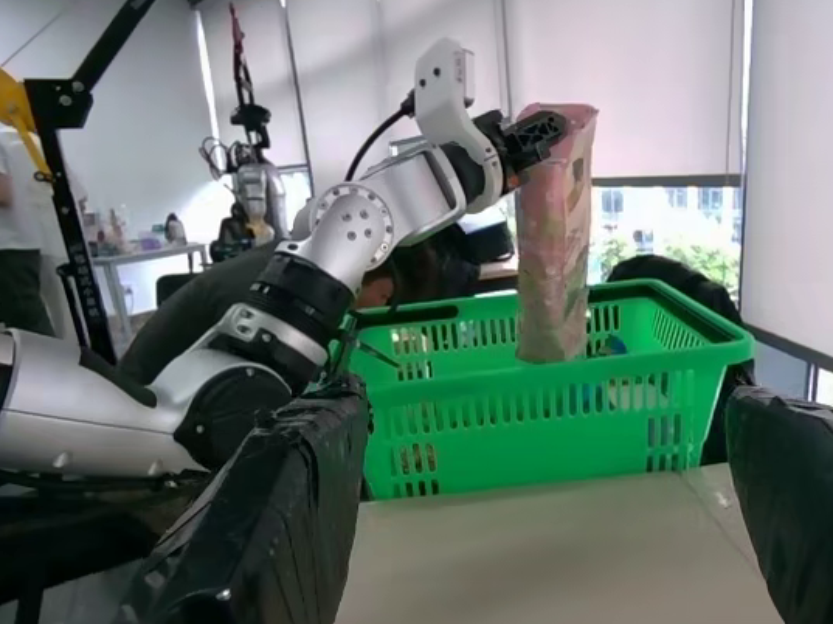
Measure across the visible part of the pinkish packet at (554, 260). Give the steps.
True size: about 22.6 cm
Edges: (551, 363), (559, 105)
Size in the image = sqrt((559 - 551)^2 + (363 - 105)^2) = 258 px
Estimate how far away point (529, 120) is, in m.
0.457
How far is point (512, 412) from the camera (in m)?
0.590
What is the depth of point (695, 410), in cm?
59.9
